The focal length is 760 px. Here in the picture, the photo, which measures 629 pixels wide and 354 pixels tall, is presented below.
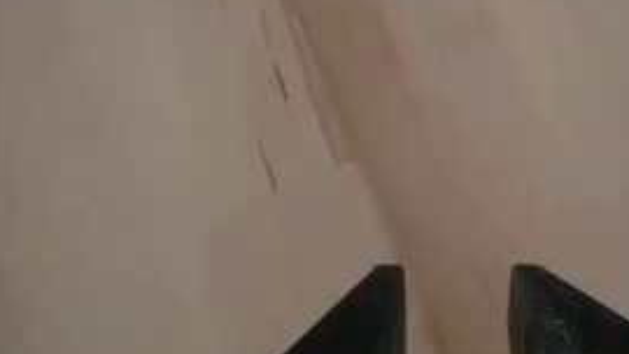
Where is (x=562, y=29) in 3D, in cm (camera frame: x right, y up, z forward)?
(5.7, 3.4, 16.9)

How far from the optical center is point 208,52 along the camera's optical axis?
18.5 cm

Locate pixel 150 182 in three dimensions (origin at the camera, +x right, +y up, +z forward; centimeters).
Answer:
(-3.8, -0.1, 18.2)

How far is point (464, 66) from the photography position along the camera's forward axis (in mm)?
172

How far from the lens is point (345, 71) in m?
0.177

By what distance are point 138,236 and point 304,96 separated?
1.97 inches

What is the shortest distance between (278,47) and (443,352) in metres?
0.080

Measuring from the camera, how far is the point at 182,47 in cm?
18.6

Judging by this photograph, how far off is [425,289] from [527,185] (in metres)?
0.033

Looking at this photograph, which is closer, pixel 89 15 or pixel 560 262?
pixel 560 262

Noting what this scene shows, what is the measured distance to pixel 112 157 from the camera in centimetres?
18.5

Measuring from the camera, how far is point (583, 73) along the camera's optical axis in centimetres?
16.6

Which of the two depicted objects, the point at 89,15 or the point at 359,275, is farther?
the point at 89,15

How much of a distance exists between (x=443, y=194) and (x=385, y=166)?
15 millimetres

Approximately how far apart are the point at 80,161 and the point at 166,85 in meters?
0.027

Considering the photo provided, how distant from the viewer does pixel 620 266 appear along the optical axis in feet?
0.514

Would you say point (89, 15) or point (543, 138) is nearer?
point (543, 138)

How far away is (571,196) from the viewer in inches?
6.35

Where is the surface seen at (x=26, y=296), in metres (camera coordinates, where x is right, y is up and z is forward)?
(-0.066, -0.028, 0.183)

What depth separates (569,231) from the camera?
0.160 meters

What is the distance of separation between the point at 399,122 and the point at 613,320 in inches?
3.75
